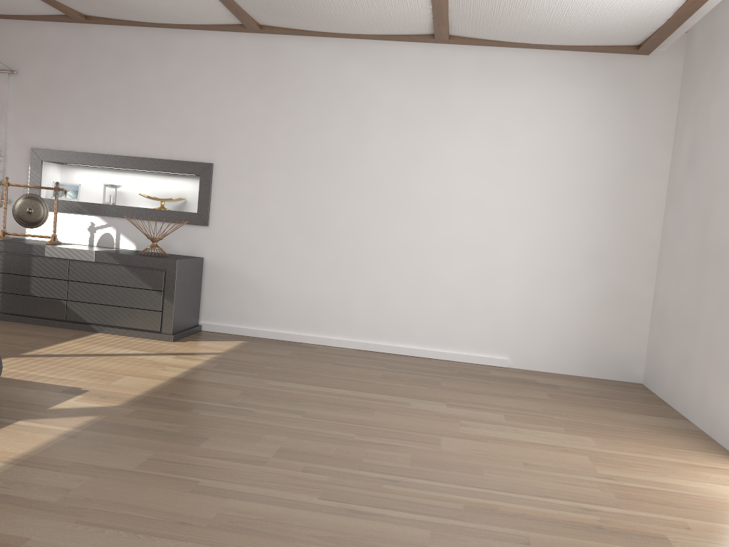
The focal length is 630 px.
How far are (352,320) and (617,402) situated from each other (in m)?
2.03

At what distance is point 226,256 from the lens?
515 centimetres

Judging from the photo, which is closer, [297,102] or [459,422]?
[459,422]

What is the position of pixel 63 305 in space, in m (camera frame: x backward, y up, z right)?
(-4.77, -0.24, -2.27)

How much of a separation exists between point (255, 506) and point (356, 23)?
3.29m

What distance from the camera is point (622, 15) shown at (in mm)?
3666

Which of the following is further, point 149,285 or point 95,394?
point 149,285

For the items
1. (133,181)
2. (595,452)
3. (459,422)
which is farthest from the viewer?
(133,181)

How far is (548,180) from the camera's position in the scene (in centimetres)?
477

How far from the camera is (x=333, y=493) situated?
2.30m

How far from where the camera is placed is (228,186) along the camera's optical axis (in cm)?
512

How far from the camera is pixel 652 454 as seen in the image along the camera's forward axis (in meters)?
3.10

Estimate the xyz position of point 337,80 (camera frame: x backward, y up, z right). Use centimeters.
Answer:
(-494, 151, -21)

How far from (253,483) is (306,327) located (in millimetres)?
2799

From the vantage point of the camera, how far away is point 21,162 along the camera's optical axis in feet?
17.6

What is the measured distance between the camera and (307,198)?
198 inches

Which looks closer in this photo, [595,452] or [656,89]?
[595,452]

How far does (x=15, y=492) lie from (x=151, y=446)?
58 cm

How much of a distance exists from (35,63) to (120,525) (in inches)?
184

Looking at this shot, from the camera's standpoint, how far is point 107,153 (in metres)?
5.24

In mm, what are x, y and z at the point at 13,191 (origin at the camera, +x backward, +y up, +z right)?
(-5379, 695, -2993)

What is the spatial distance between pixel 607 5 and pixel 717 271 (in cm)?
164

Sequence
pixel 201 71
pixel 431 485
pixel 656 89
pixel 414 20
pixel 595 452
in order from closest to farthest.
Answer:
pixel 431 485, pixel 595 452, pixel 414 20, pixel 656 89, pixel 201 71
